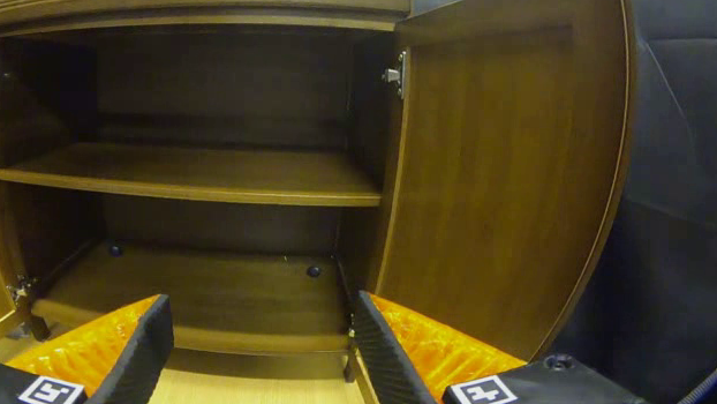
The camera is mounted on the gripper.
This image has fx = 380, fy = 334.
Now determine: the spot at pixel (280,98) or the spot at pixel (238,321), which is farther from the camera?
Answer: the spot at pixel (280,98)
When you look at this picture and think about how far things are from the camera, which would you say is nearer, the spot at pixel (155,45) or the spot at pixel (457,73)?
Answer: the spot at pixel (457,73)
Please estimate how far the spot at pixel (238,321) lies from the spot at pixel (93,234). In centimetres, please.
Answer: 43.0 cm
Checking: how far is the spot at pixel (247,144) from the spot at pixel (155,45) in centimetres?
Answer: 30.4 cm
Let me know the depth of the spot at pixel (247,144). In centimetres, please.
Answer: 70.8 cm
